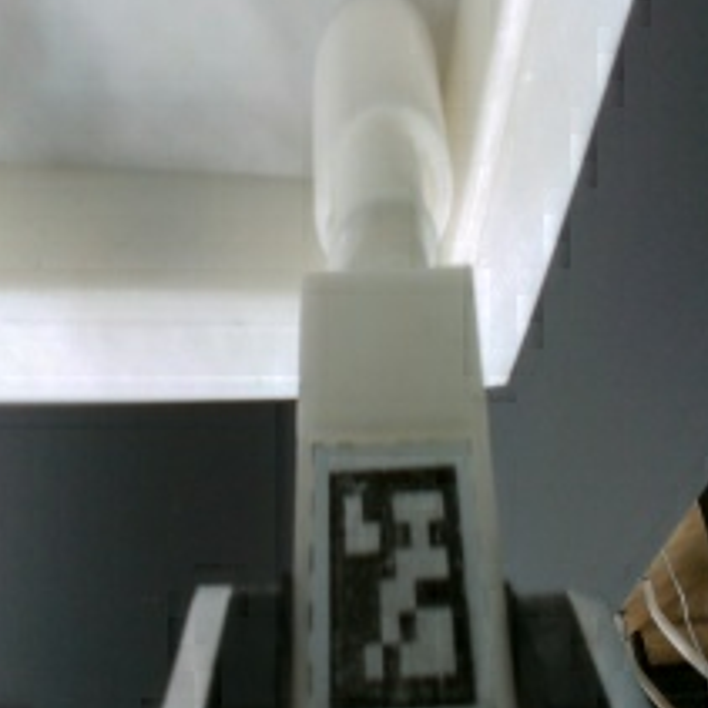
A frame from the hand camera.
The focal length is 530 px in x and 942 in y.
(1) is the point at (706, 357) nearer to camera compared to the point at (360, 105)
Format: JSON
Solution: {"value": false}
(2) In terms of depth, which comes first from the camera: the point at (65, 62) or the point at (528, 431)? Format: JSON
Solution: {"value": "point at (65, 62)"}
(3) Who's farther from the camera here, the point at (139, 52) or the point at (129, 558)? Format: JSON
Solution: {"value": "point at (129, 558)"}
(4) How far does the point at (645, 21) lie from the point of view of this shot in centimetres? Format: JSON
Solution: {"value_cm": 14.2}
(5) The point at (528, 431) and the point at (360, 105): distance in centimetres? Format: JSON
Solution: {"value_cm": 15.1}
